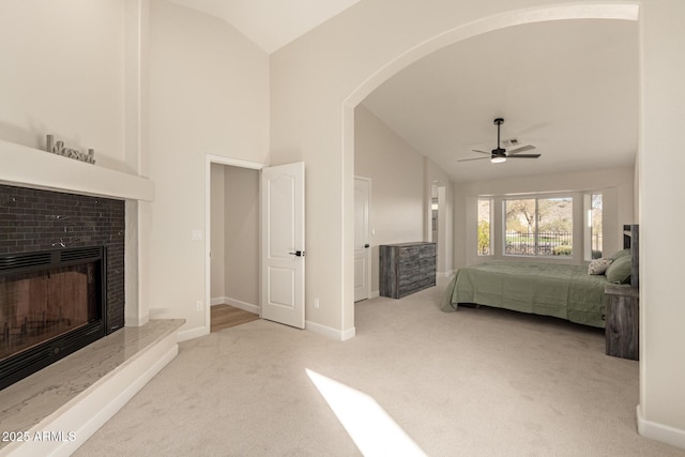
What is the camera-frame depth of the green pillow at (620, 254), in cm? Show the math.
Edges: (610, 257), (630, 250)
True span parallel to the image plane: about 28.5 cm
Apparent span = sqrt((630 - 610)^2 + (257 - 250)^2) = 21 px
Focal length: about 330 px
Depth = focal length * true span / apparent span = 330 * 28.5 / 21 = 447.9 cm
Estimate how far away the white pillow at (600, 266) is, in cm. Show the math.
Edges: (588, 273), (613, 259)
True span parallel to the image plane: about 38.3 cm
Apparent span = sqrt((613 - 588)^2 + (273 - 259)^2) = 29 px
Depth = focal length * true span / apparent span = 330 * 38.3 / 29 = 435.8 cm
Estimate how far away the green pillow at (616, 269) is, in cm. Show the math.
Edges: (619, 256), (619, 284)
True span parallel to the image plane: about 30.0 cm
Apparent span = 284 - 256 = 28 px
Depth = focal length * true span / apparent span = 330 * 30.0 / 28 = 353.6 cm
